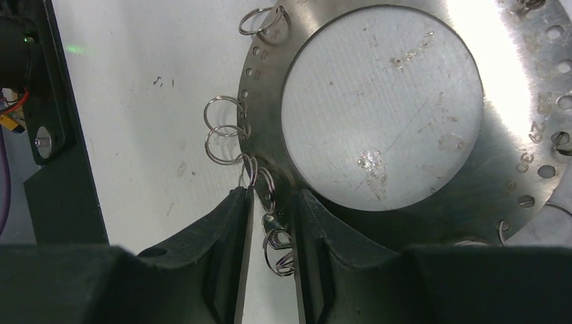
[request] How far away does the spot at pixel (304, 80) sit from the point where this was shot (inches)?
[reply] Roughly 6 inches from the viewpoint.
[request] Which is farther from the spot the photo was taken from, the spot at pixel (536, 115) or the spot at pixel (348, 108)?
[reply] The spot at pixel (348, 108).
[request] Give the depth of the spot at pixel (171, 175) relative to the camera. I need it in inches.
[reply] Looks like 8 inches.
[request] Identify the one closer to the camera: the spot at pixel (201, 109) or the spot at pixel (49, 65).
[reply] The nearer one is the spot at pixel (201, 109).
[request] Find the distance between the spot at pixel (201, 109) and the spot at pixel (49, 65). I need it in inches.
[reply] 7 inches
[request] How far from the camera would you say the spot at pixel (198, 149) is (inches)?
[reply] 8 inches.
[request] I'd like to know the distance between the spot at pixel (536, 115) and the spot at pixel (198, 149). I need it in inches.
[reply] Just about 6 inches.
